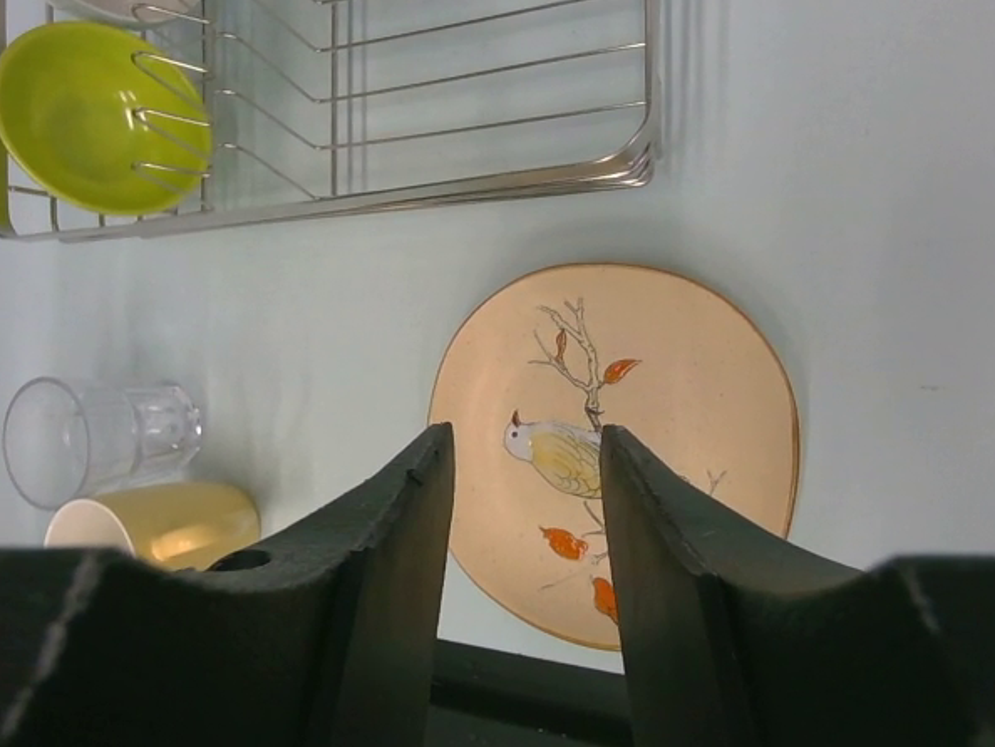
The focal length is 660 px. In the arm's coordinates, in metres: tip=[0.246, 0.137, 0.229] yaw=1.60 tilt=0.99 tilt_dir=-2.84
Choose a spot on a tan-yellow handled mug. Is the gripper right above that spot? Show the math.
Tan-yellow handled mug: pixel (186, 525)
Where the gripper would land: (686, 409)
Error right in the picture ≈ -0.285 m
Error up in the picture ≈ -0.068 m
Picture right, in the arm's axes = (cos(yaw), sin(yaw)) = (cos(1.60), sin(1.60)) = (-0.029, 1.000)
Picture up, in the arm's axes = (-sin(yaw), cos(yaw)) = (-1.000, -0.029)
Move = error right × picture right + error up × picture up = -0.285 × (-0.029, 1.000) + (-0.068) × (-1.000, -0.029) = (0.076, -0.283) m
Target = tip + move = (0.246, 0.137) + (0.076, -0.283) = (0.322, -0.146) m
Distance to move = √(0.076² + (-0.283)²) = 0.293 m
Lined up (within 0.02 m)? 0.293 ≥ 0.02, so no
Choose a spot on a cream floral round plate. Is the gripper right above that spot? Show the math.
Cream floral round plate: pixel (578, 349)
Where the gripper would land: (686, 409)
Error right in the picture ≈ -0.056 m
Error up in the picture ≈ 0.034 m
Picture right, in the arm's axes = (cos(yaw), sin(yaw)) = (cos(1.60), sin(1.60)) = (-0.029, 1.000)
Picture up, in the arm's axes = (-sin(yaw), cos(yaw)) = (-1.000, -0.029)
Move = error right × picture right + error up × picture up = -0.056 × (-0.029, 1.000) + 0.034 × (-1.000, -0.029) = (-0.032, -0.057) m
Target = tip + move = (0.246, 0.137) + (-0.032, -0.057) = (0.214, 0.080) m
Distance to move = √((-0.032)² + (-0.057)²) = 0.065 m
Lined up (within 0.02 m)? 0.065 ≥ 0.02, so no
